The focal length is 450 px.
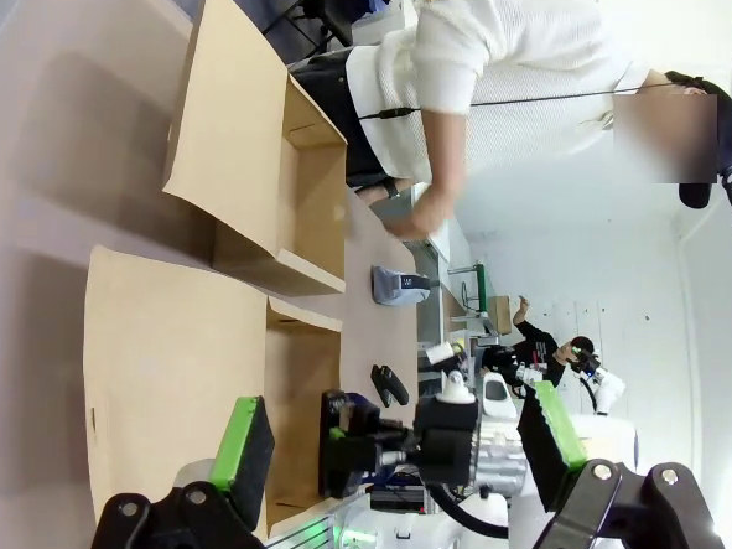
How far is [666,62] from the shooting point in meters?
2.16

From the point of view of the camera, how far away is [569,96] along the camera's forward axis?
74.3 cm

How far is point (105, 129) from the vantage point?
0.35 meters

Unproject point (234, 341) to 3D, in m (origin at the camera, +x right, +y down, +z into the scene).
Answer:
(-0.115, 0.058, 0.379)

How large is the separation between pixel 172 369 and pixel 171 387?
13 mm

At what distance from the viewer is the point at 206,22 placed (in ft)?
1.00

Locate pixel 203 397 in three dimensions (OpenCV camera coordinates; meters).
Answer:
(-0.129, 0.097, 0.333)

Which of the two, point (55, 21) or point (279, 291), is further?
point (279, 291)

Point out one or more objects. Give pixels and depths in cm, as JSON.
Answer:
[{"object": "grey case", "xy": [398, 285], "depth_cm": 100.0}]

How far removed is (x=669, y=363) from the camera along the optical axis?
2980 millimetres

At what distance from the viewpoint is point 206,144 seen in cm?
32.0

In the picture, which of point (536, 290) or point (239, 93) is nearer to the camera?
point (239, 93)

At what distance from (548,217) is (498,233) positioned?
503 millimetres

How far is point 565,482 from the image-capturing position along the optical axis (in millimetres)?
96

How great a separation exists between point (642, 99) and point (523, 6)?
0.30m

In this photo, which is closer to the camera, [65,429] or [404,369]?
[65,429]

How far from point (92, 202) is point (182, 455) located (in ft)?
0.73

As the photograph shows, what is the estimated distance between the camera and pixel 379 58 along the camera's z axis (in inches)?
31.46
